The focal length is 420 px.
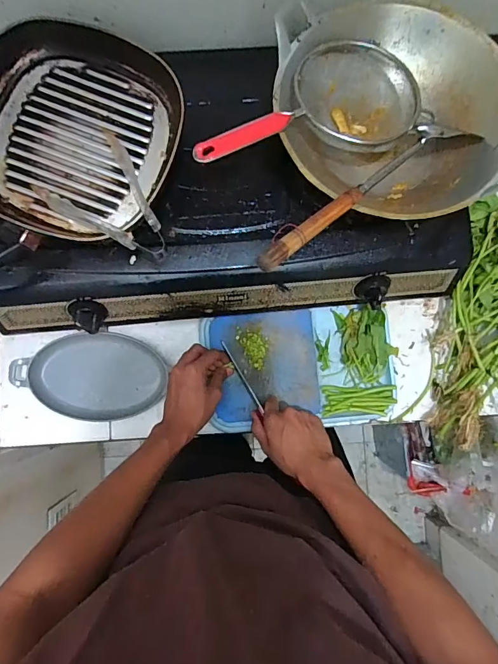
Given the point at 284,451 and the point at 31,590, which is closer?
the point at 31,590

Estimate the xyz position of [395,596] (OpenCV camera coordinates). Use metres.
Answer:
(0.140, 0.253, 0.400)

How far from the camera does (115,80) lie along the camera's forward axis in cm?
55.8

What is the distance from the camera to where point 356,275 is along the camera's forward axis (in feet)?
2.022

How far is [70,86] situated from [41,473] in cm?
76.2

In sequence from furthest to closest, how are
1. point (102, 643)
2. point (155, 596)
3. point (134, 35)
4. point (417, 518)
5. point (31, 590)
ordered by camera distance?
1. point (417, 518)
2. point (134, 35)
3. point (31, 590)
4. point (155, 596)
5. point (102, 643)

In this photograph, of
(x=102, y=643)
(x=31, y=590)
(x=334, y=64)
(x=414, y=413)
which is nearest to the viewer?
(x=102, y=643)

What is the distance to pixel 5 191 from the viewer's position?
0.543 meters

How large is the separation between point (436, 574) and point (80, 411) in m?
0.534

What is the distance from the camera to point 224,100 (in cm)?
60.2

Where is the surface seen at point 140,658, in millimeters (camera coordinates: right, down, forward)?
(-65, 197, 252)

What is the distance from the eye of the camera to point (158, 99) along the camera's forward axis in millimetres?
555

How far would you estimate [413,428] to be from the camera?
1.131 meters

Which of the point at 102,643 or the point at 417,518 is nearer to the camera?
the point at 102,643

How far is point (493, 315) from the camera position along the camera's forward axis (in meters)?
0.672

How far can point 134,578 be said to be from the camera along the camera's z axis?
1.051 feet

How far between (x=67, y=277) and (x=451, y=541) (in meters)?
1.373

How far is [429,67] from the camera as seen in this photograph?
1.860 ft

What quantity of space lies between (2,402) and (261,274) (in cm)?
46.1

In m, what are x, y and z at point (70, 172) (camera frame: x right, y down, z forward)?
(-0.232, -0.208, 0.545)

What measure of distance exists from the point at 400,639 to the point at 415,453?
87.5 cm

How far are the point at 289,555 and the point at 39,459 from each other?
733 millimetres

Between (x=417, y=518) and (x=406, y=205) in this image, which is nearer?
(x=406, y=205)
